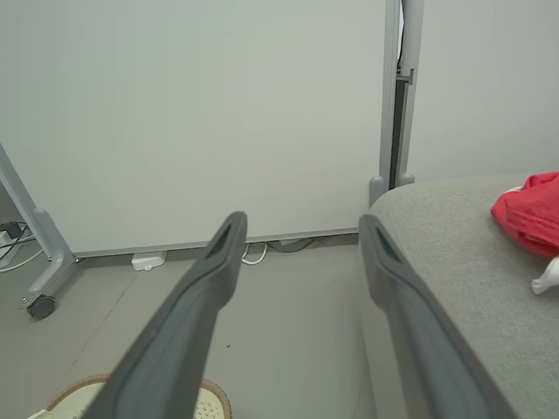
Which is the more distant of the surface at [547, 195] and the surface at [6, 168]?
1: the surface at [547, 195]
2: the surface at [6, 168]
2
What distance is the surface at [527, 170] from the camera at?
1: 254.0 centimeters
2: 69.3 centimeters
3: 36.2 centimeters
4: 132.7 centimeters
2
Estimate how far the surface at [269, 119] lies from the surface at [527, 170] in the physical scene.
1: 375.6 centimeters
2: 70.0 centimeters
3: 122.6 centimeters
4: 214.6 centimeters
2
